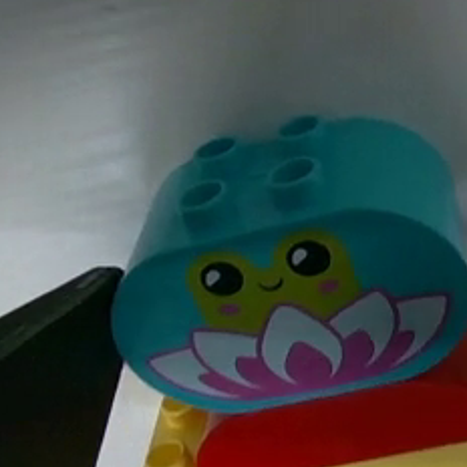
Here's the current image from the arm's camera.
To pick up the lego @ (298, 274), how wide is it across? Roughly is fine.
Roughly 6 cm.

